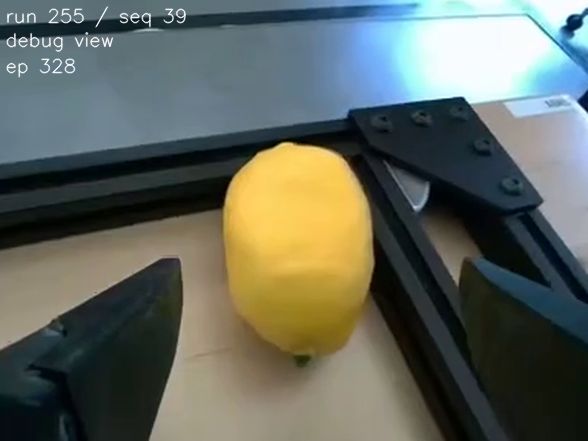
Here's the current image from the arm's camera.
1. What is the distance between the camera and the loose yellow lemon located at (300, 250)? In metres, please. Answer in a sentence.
Along the camera's viewing axis, the loose yellow lemon located at (300, 250) is 0.138 m out.
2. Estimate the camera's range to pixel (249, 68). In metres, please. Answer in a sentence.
Along the camera's viewing axis, pixel (249, 68) is 1.550 m out.
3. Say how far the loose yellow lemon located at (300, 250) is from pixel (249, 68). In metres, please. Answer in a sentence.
Measured point to point, the loose yellow lemon located at (300, 250) and pixel (249, 68) are 1.501 m apart.
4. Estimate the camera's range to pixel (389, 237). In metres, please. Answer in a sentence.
The range from the camera to pixel (389, 237) is 0.180 m.
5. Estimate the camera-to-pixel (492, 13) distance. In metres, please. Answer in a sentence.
The depth of pixel (492, 13) is 2.082 m.
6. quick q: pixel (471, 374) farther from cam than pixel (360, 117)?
no
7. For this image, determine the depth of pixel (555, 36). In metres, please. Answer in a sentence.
From the viewpoint of this photo, pixel (555, 36) is 2.080 m away.
